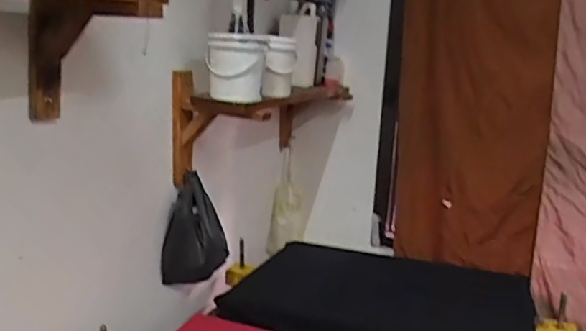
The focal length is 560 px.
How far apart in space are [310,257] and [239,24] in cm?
65.2

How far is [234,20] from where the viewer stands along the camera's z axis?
117.2 cm

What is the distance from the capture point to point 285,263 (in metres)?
1.53

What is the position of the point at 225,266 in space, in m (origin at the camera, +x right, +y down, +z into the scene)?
(-0.168, 0.249, 1.376)

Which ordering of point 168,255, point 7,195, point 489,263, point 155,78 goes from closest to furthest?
point 7,195
point 155,78
point 168,255
point 489,263

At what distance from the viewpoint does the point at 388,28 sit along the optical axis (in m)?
1.41

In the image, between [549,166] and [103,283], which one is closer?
[103,283]

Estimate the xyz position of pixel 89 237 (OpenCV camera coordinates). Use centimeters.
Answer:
(-40.4, 14.3, 110.6)

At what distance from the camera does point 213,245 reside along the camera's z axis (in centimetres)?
122.5

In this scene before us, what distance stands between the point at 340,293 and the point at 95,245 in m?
0.65

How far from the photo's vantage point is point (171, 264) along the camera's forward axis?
128.9 centimetres

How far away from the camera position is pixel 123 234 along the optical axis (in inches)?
46.91

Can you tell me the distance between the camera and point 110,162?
1127mm

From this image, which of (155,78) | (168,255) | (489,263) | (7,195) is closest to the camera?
(7,195)

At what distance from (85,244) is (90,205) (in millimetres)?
77

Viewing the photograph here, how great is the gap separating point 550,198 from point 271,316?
0.82m

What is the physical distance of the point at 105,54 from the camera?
100.7cm

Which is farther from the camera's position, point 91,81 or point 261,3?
point 261,3

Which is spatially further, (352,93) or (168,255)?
(352,93)

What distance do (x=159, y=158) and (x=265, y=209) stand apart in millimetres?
575

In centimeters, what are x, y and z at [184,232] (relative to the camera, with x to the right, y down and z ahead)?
(-24.0, 14.7, 123.0)

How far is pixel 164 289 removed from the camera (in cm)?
128.4

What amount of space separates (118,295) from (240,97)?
49.4 cm
